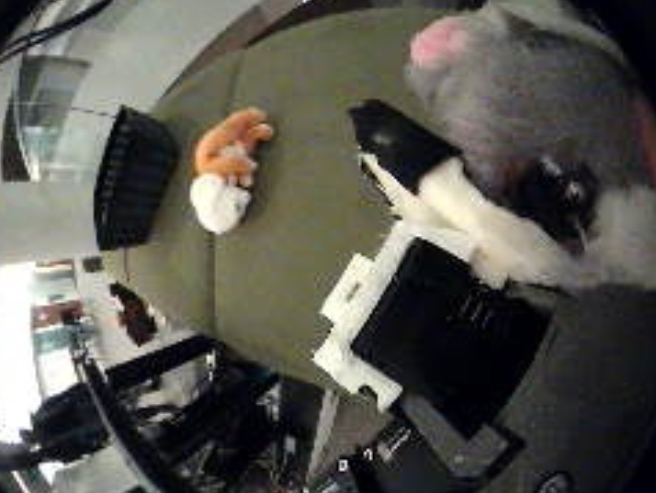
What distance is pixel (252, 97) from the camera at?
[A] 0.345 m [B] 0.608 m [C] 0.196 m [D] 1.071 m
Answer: A
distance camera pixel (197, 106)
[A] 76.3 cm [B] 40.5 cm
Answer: B
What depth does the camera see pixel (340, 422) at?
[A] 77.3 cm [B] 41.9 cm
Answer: A
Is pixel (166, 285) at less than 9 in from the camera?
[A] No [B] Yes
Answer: A
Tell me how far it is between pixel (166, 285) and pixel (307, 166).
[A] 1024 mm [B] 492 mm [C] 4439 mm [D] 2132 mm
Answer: B
